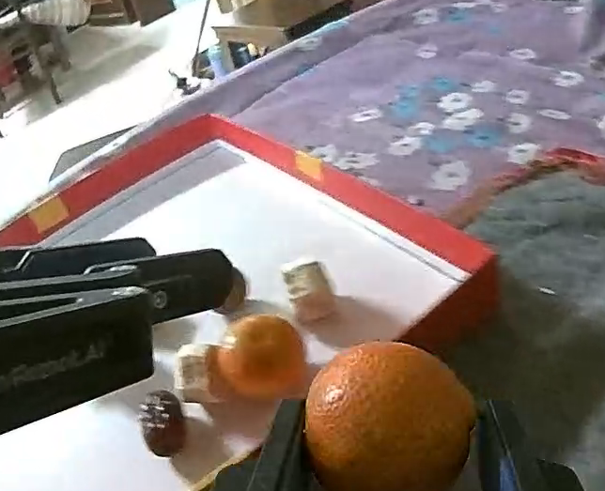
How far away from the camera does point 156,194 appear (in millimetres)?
381

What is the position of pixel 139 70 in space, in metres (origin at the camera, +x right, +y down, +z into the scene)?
(-0.890, -0.930, 2.931)

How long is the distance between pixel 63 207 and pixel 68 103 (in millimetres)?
2872

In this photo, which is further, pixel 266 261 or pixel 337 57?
pixel 337 57

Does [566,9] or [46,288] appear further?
[566,9]

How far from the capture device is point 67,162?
1.143 metres

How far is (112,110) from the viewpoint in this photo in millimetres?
2610

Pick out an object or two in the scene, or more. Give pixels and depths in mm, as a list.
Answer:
- larger orange [390,425]: 98 mm

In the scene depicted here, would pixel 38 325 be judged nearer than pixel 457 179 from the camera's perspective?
Yes

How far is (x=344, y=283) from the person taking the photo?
0.270 metres

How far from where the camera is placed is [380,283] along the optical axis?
264 millimetres

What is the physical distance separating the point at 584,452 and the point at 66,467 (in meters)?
0.209

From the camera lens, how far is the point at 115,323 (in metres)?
0.102

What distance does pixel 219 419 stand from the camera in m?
0.224

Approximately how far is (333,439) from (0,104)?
3.664 m

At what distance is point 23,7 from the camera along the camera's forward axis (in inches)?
109.07

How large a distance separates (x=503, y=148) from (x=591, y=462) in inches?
8.21

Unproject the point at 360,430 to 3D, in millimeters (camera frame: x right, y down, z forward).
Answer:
(10, 33, 99)
